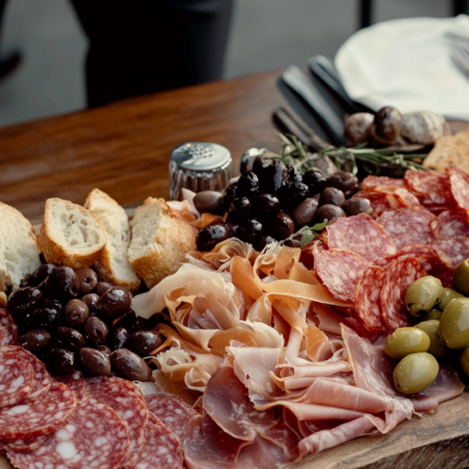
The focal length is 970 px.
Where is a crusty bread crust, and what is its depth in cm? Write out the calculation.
Position in the image: (158, 241)
Endpoints: (153, 286), (161, 199)
Apparent size = √((161 - 153)² + (286 - 199)²) = 87 px
Real size ≈ 5.8 cm
Depth = focal length · real size / apparent size = 970 · 5.8 / 87 = 64.7 cm
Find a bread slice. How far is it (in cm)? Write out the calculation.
Position in the image: (114, 240)
Endpoints: (99, 190), (123, 286)
Apparent size = √((123 - 99)² + (286 - 190)²) = 99 px
Real size ≈ 6.7 cm
Depth = focal length · real size / apparent size = 970 · 6.7 / 99 = 65.6 cm
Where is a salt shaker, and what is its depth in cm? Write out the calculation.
Position in the image: (199, 168)
Endpoints: (169, 174), (231, 161)
Apparent size = √((231 - 169)² + (174 - 161)²) = 63 px
Real size ≈ 4.7 cm
Depth = focal length · real size / apparent size = 970 · 4.7 / 63 = 72.4 cm
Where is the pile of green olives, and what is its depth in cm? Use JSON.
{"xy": [468, 329], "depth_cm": 57.7}
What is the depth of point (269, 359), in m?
0.568
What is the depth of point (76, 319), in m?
0.586
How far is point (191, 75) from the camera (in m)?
1.011
